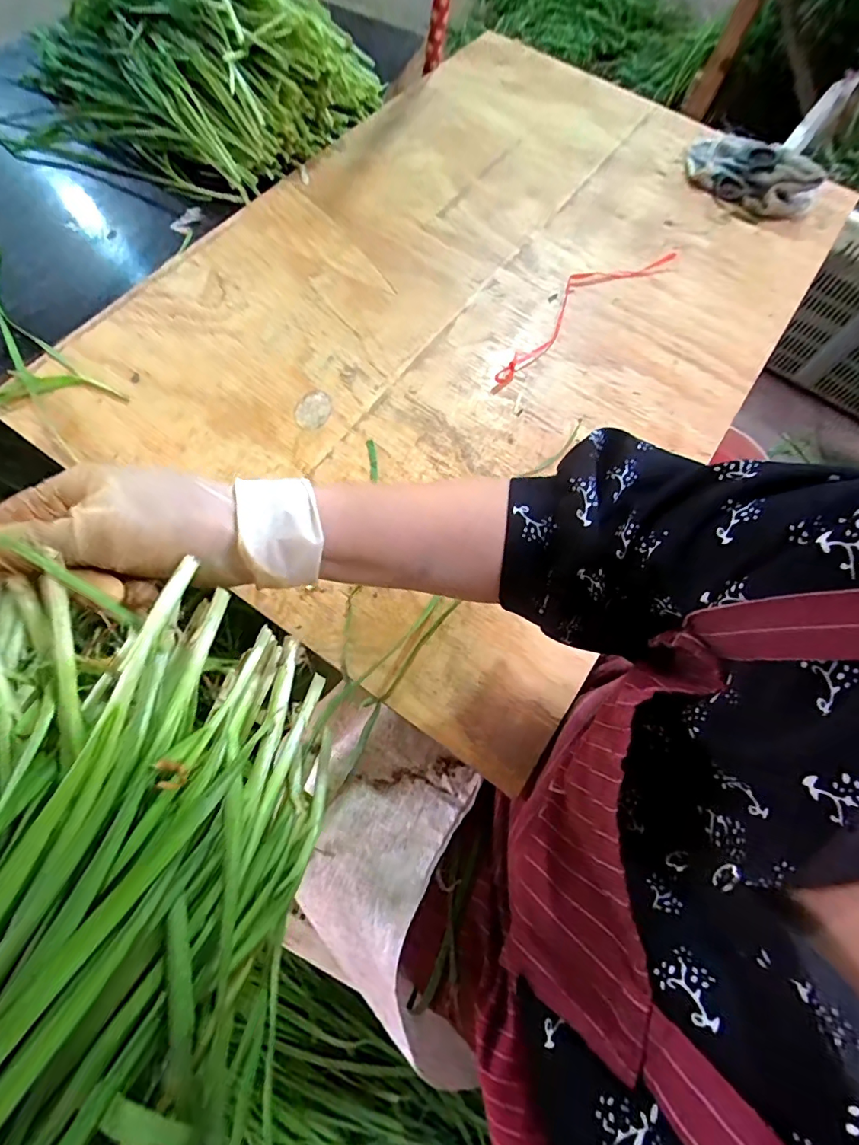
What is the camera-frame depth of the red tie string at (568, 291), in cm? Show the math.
Opposite edges: (493, 387), (677, 253)
Real span parallel to the image plane ~ 26.1 cm
Span in pixels = sqrt((677 - 493)**2 + (387 - 253)**2) = 228 px
Focal length ~ 500 px
Distance from the camera = focal length * real span / span in pixels = 500 * 26.1 / 228 = 57.2 cm
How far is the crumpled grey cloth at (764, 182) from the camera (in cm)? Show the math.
Opposite edges: (688, 149), (812, 200)
Real span parallel to the image plane ~ 18.1 cm
Span in pixels = sqrt((812 - 688)**2 + (200 - 149)**2) = 134 px
Distance from the camera = focal length * real span / span in pixels = 500 * 18.1 / 134 = 67.5 cm
